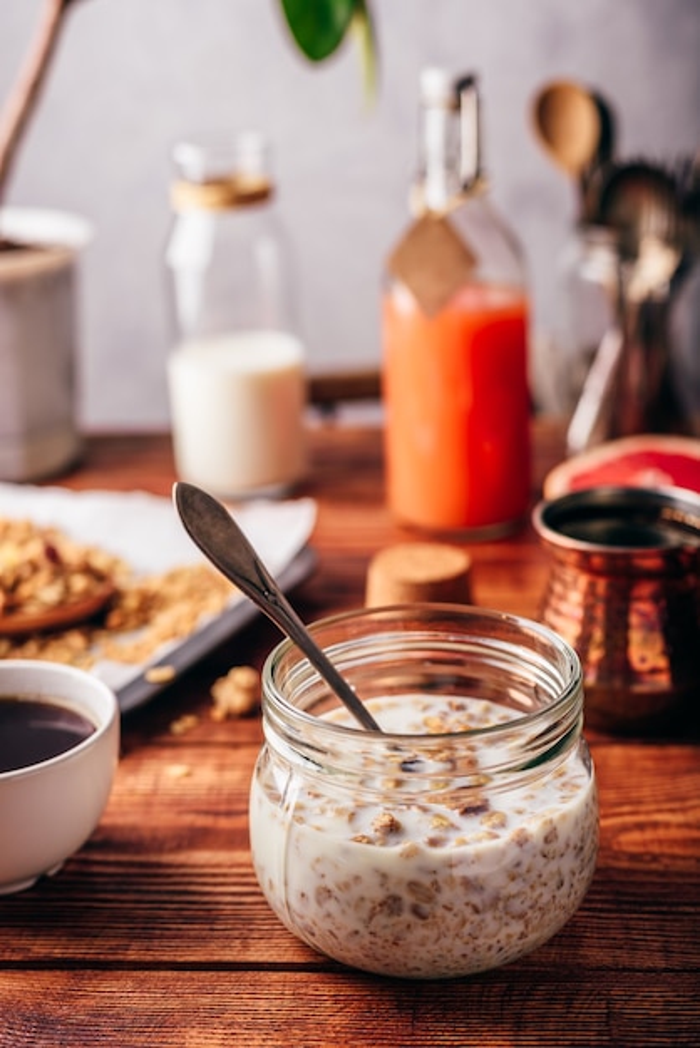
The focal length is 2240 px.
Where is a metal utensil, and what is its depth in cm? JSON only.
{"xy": [257, 585], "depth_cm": 64.9}
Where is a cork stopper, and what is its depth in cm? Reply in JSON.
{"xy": [419, 575], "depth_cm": 78.1}
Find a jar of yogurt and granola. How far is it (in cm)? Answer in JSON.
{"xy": [424, 792], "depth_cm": 60.9}
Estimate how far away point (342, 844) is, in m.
0.607
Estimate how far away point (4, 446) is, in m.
1.003
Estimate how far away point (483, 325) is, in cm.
90.6
